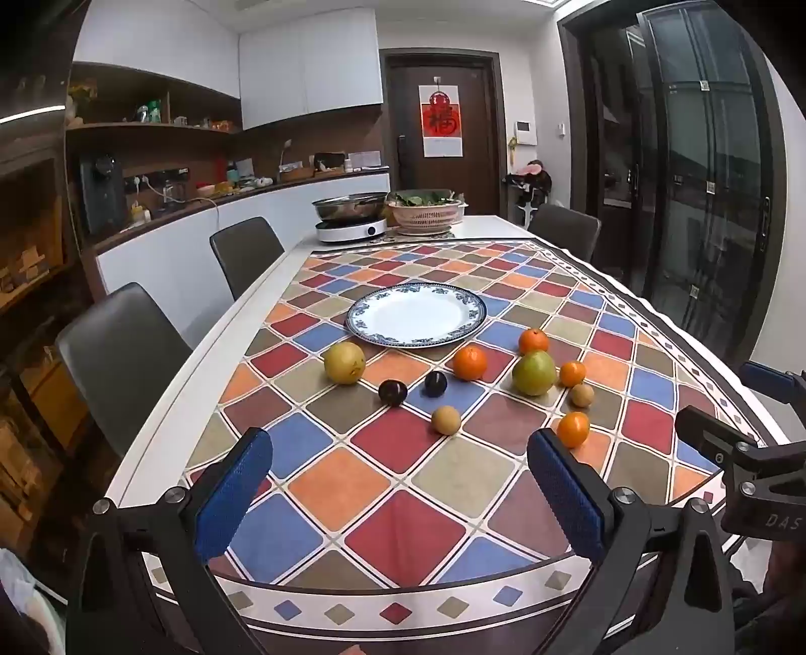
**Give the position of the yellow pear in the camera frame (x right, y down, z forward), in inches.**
(-2.4, 0.9, 13.2)

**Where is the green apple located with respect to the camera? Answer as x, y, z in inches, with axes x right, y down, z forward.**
(5.4, 1.2, 11.5)

